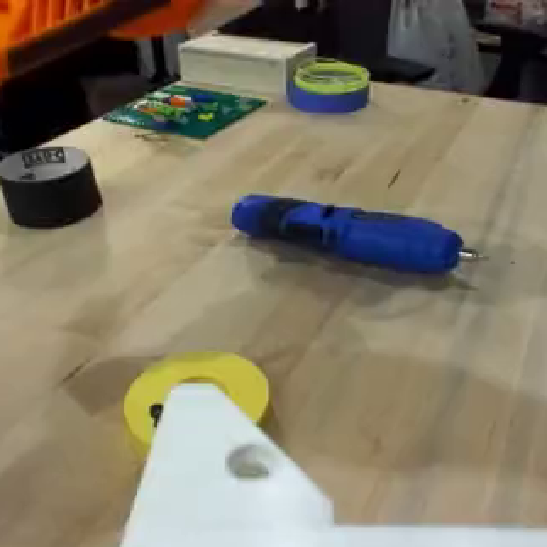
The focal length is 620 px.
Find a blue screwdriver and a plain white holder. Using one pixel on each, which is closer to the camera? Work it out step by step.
Blue screwdriver: at (351, 234), depth ≈ 52.2 cm
Plain white holder: at (224, 493), depth ≈ 12.3 cm
Depths: 12.3 < 52.2
Answer: plain white holder
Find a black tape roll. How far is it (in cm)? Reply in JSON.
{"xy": [51, 183], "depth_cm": 57.2}
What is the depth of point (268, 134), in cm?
80.2
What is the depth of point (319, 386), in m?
0.418
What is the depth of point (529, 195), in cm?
66.3
